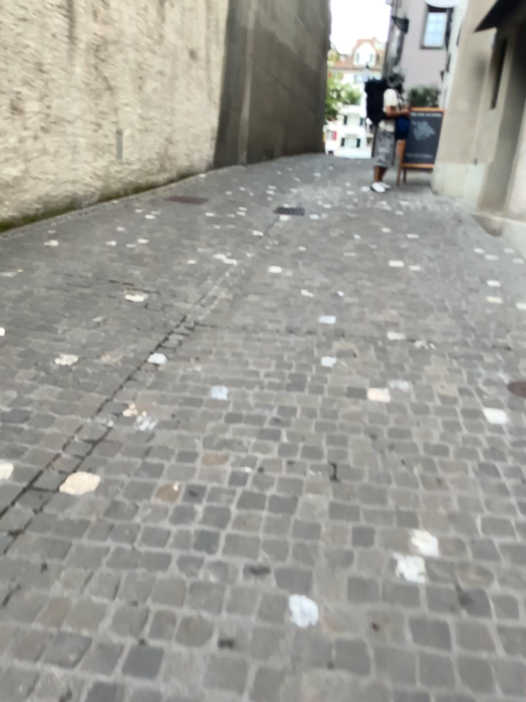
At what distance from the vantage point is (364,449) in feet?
7.54

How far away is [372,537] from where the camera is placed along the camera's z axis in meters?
1.84

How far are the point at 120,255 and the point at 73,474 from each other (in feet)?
9.24

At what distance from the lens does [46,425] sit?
2377mm

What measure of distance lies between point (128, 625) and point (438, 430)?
148 cm

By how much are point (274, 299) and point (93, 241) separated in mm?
1829

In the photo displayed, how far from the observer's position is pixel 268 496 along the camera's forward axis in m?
2.01

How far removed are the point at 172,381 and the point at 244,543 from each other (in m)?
1.14

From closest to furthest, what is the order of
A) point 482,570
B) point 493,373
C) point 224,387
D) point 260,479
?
1. point 482,570
2. point 260,479
3. point 224,387
4. point 493,373

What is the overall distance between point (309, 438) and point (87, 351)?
131cm

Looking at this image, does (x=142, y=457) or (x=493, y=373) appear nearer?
(x=142, y=457)

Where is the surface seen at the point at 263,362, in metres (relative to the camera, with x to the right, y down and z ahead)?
(0.01, 0.10, 3.03)

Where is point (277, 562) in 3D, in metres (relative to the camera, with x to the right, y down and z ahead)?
(0.04, 0.65, 1.73)

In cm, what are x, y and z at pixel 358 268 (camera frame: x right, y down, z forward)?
(79, -61, 472)

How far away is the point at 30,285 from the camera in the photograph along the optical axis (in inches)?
153

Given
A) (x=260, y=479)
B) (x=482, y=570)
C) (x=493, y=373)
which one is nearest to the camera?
(x=482, y=570)

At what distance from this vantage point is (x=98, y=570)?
169 cm

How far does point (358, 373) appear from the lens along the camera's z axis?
294 cm

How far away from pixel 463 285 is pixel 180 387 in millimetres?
2585

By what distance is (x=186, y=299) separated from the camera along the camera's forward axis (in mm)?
3844

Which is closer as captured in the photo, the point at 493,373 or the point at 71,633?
the point at 71,633

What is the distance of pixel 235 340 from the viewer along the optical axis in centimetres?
327
